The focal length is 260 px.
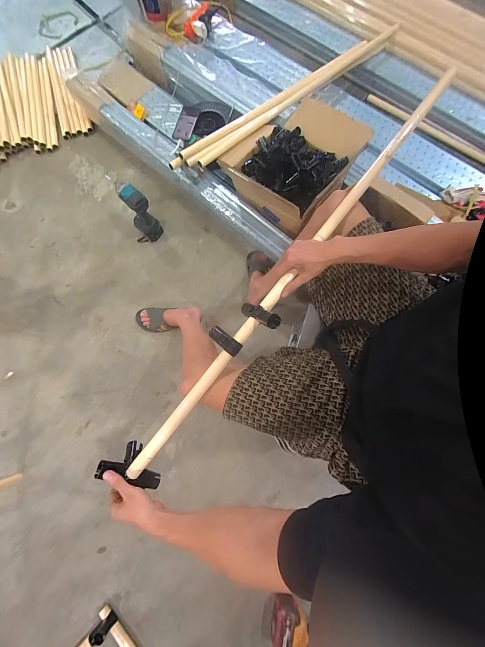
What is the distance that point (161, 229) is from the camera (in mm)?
1068

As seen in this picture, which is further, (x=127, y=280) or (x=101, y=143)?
(x=101, y=143)

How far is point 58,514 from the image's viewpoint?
86.6 centimetres

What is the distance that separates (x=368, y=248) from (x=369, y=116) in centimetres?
106.2

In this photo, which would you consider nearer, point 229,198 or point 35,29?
point 229,198

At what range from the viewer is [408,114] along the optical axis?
122.0cm

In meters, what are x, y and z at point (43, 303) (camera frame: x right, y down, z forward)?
(-0.820, -0.084, 1.062)

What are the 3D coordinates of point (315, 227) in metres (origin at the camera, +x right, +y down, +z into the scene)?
(0.185, -0.242, 0.651)

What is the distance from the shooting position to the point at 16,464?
93.8 centimetres

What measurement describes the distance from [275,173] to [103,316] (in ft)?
2.837

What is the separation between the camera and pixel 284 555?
289 millimetres

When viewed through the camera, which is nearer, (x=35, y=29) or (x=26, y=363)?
(x=26, y=363)

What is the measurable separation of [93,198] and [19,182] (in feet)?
1.244

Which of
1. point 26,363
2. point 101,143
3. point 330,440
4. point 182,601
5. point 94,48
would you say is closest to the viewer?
point 330,440

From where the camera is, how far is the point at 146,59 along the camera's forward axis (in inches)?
47.97

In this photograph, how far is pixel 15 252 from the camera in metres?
1.115

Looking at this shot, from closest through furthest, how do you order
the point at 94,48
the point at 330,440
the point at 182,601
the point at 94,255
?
1. the point at 330,440
2. the point at 182,601
3. the point at 94,255
4. the point at 94,48

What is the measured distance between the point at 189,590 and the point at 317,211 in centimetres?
124.6

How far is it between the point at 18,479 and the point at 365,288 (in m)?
1.261

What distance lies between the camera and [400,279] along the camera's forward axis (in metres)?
0.540

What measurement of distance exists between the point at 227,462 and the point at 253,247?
0.850m

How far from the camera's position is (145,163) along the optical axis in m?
1.152

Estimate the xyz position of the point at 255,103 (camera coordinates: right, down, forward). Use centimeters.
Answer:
(5.9, -96.9, 113.6)
